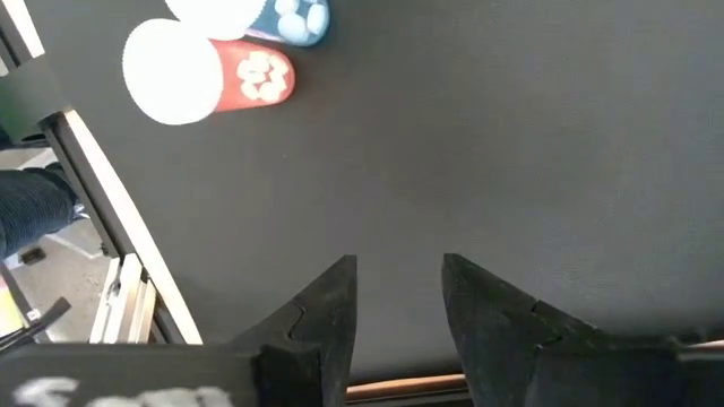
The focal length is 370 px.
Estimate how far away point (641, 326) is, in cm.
15.1
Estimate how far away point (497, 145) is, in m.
0.143
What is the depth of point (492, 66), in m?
0.135
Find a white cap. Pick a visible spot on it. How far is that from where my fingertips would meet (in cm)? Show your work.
Where the fingertips would meet: pixel (399, 267), depth ≈ 10.9 cm
White cap: pixel (172, 61), depth ≈ 9.7 cm
Ahead = object depth - fingertip depth = 9.7 - 10.9 = -1.2 cm
Right of the fingertips ≈ -6.2 cm
Down from the fingertips ≈ -5.7 cm
Total distance = sqrt(ahead^2 + right^2 + down^2) = sqrt((-1.2)^2 + (-6.2)^2 + (-5.7)^2) = 8.5 cm
